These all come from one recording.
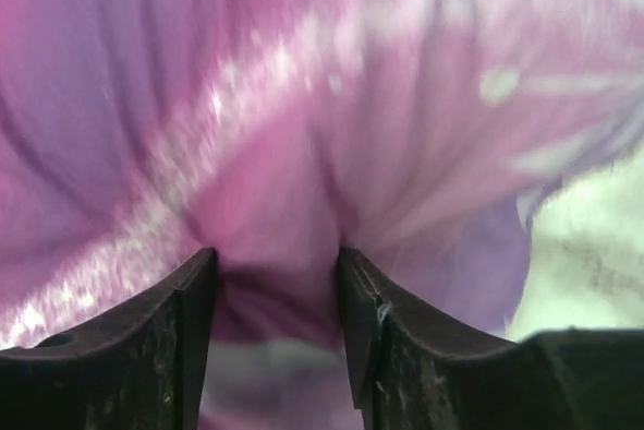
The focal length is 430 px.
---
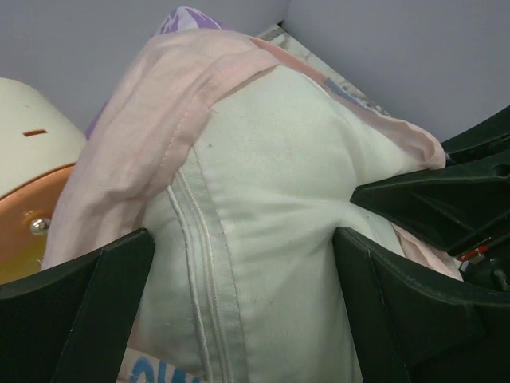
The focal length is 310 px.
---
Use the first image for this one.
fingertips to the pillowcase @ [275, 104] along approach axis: 0.040 m.
